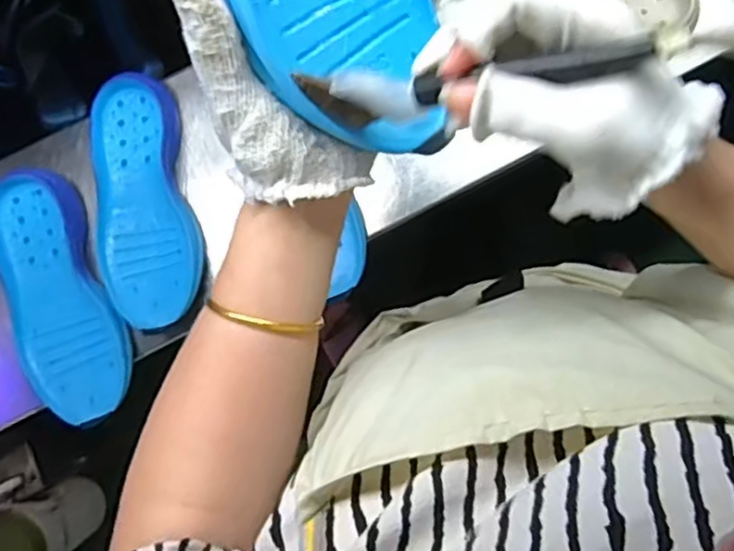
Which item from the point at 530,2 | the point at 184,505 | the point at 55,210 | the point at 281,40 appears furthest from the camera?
the point at 55,210

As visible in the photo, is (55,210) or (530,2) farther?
(55,210)

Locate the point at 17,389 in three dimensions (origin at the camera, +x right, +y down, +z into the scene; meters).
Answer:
(-0.336, 0.102, 0.726)

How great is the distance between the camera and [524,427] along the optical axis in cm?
25.7

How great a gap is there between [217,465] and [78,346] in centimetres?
40.0

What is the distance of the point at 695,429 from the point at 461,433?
7.9 centimetres

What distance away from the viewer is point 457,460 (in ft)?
0.860

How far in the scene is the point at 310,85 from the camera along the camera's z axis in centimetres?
30.4

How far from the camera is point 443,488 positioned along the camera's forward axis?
0.259 meters

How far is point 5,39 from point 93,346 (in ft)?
1.067

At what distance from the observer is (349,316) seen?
1.370m

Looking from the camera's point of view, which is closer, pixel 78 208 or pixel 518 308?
pixel 518 308

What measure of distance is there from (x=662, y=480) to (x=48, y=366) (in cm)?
60.4

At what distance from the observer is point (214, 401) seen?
345 millimetres

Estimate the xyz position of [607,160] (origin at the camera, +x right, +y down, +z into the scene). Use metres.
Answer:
(0.093, -0.045, 0.259)

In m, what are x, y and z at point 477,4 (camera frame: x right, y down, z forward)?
(0.045, -0.109, 0.265)

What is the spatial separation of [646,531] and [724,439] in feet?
0.143

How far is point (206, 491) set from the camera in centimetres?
34.4

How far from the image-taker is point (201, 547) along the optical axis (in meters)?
0.351

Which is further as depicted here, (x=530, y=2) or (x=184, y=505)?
(x=184, y=505)

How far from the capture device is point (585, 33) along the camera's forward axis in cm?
25.9

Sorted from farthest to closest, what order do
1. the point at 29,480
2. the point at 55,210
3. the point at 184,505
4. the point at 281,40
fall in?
the point at 29,480
the point at 55,210
the point at 184,505
the point at 281,40

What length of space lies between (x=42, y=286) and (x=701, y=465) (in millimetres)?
624
